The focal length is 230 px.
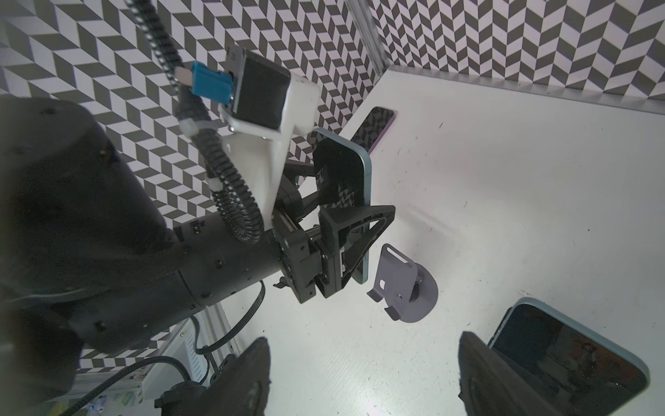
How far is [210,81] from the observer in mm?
110

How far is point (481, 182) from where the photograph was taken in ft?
1.244

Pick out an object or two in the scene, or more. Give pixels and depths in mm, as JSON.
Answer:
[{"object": "phone", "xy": [364, 180], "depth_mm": 164}, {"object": "empty stand", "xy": [394, 277], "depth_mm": 302}]

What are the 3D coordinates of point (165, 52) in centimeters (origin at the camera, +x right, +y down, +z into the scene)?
(-8.8, -7.2, 10.7)

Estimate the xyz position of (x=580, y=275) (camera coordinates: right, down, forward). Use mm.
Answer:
(274, 64, 280)

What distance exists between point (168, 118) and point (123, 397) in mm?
642

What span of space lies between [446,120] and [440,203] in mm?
171

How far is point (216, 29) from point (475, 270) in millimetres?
562

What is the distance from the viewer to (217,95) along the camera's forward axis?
11.5 centimetres

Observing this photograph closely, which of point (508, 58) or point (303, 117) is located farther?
point (508, 58)

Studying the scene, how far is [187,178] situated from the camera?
0.482 metres

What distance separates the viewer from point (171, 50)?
0.109 meters

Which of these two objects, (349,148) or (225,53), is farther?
(225,53)

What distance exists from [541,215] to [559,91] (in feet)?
0.699

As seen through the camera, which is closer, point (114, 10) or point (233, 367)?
point (233, 367)

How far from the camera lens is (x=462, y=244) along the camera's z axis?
0.357 metres

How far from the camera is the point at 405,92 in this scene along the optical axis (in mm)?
538

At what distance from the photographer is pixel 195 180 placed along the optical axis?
49.5cm
